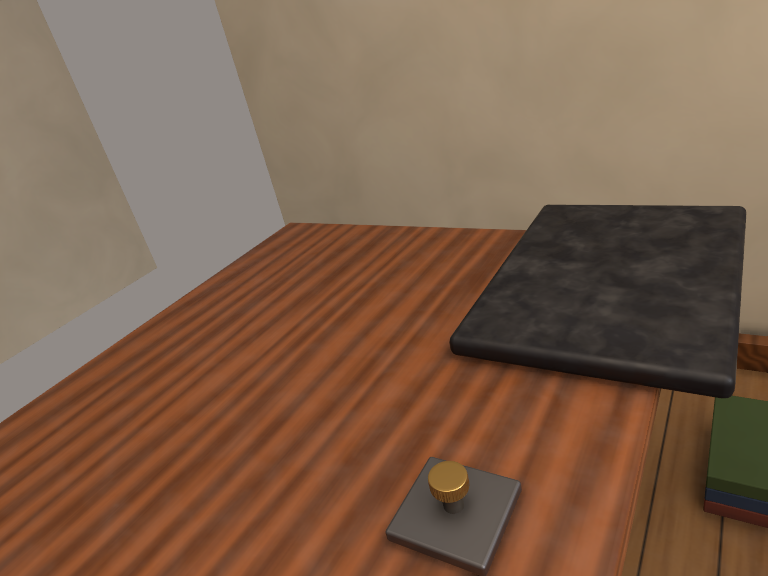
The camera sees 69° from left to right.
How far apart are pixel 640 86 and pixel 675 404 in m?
0.921

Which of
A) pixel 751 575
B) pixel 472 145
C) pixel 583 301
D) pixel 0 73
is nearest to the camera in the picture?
pixel 583 301

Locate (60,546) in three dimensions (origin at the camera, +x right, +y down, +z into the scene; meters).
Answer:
(-0.386, 0.308, 0.662)

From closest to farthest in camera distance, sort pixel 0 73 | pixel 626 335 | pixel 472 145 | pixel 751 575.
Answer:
pixel 626 335 → pixel 751 575 → pixel 472 145 → pixel 0 73

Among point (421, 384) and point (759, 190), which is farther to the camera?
point (759, 190)

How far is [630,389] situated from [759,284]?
1235 mm

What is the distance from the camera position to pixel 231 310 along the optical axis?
110.7 cm

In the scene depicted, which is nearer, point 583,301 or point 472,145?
point 583,301

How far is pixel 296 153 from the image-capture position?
2.253 m

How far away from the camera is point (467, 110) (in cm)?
180.1

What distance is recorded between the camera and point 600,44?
1516mm

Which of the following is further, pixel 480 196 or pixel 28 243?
pixel 28 243

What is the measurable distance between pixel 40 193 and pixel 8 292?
0.530 metres

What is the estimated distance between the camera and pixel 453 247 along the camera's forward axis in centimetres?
114.8

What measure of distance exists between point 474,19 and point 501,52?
0.125 meters

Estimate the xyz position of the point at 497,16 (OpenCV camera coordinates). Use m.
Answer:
(0.329, -0.787, 1.610)

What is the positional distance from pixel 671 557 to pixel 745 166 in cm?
101.8

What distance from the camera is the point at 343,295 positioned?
3.494 ft

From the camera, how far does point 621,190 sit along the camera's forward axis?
5.539 ft

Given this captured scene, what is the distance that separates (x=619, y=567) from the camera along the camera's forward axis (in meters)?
0.515

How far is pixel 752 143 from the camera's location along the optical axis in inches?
57.46

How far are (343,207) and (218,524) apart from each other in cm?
174.3

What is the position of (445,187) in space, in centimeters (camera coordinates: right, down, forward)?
(22.0, -36.0, 198.9)
